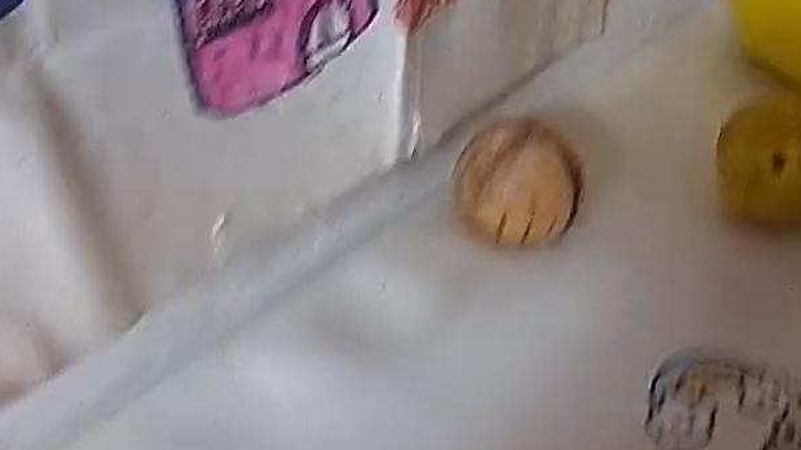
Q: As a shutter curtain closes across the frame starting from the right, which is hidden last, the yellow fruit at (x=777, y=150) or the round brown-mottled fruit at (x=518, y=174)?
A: The round brown-mottled fruit.
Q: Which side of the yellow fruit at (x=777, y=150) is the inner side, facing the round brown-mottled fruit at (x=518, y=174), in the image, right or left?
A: Left.
